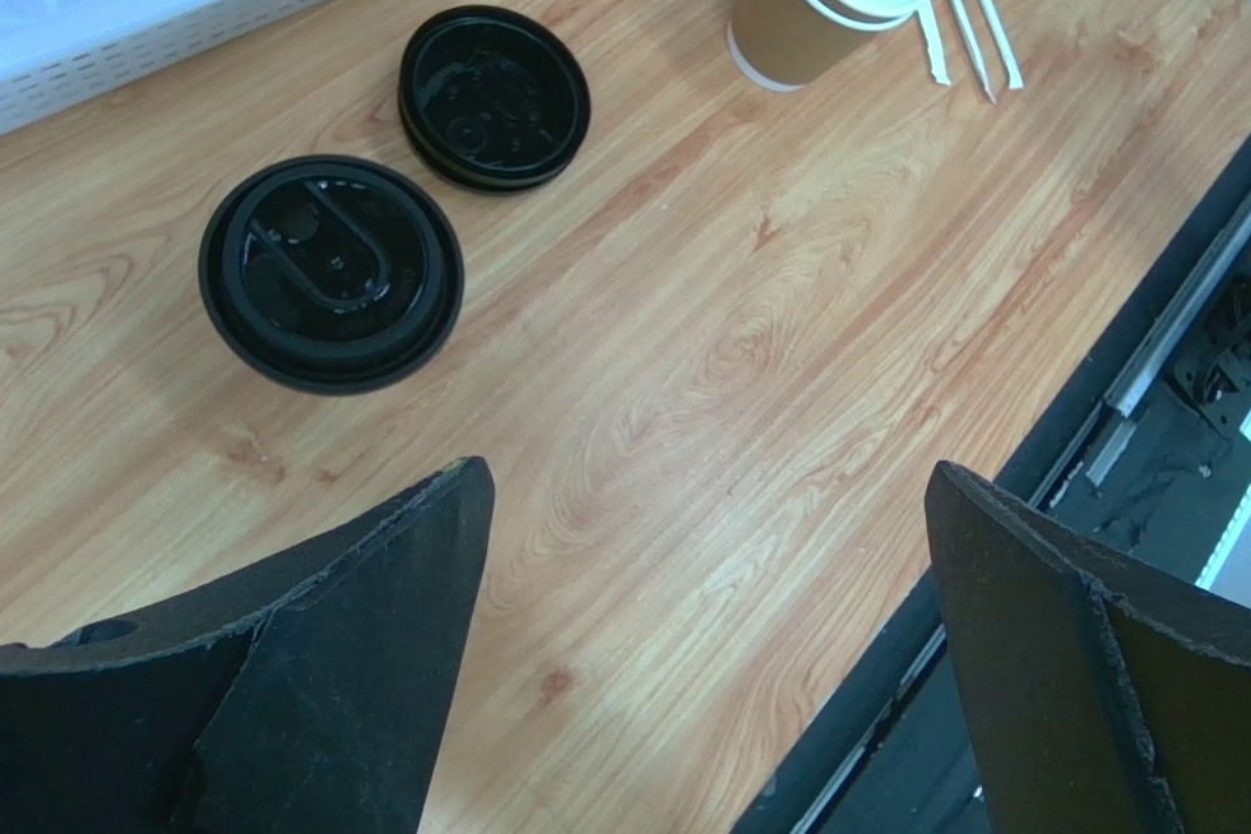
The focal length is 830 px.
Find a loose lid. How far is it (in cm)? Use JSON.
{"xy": [495, 97], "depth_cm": 40.8}
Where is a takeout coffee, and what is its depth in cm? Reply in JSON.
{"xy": [330, 272], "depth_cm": 29.2}
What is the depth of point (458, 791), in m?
0.367
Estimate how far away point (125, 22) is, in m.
0.277
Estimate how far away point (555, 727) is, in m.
0.387
